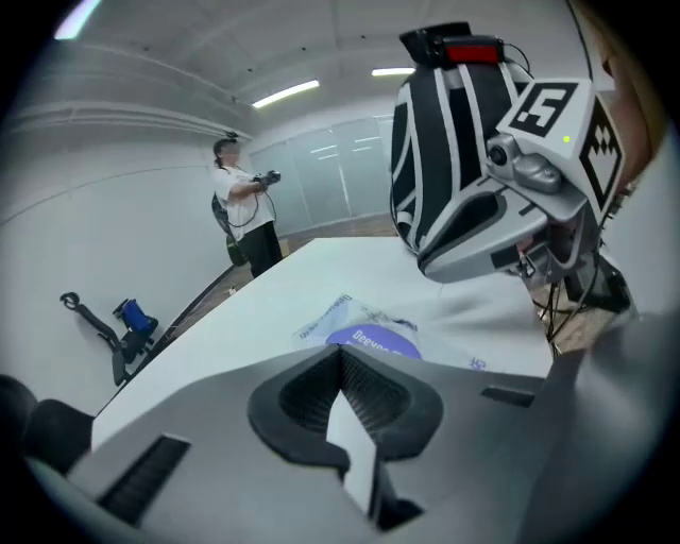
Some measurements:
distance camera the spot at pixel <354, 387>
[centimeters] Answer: From where the picture was taken, the spot at pixel <354, 387> is about 8.8 centimeters away.
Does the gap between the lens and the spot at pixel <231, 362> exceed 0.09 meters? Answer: Yes
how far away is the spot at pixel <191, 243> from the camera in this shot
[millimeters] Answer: The spot at pixel <191, 243> lies at roughly 2058 millimeters from the camera.
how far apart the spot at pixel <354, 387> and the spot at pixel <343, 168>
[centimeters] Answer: The spot at pixel <354, 387> and the spot at pixel <343, 168> are 429.2 centimeters apart.
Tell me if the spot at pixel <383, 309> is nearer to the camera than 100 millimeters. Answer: No
